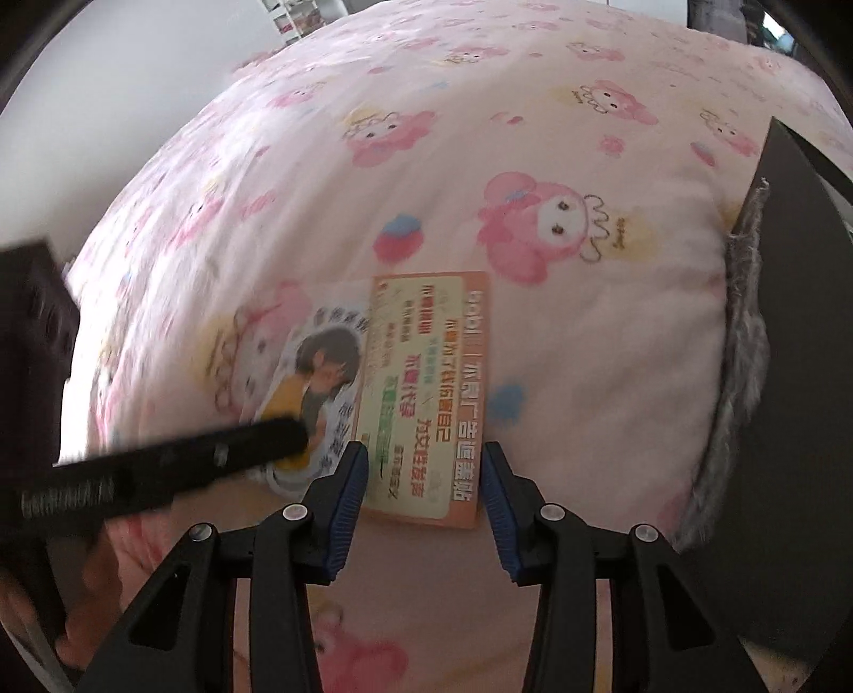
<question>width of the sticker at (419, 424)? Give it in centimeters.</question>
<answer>I'd estimate 5.2 cm.</answer>
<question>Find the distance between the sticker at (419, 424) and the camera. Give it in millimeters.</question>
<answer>Looks like 131 mm.</answer>
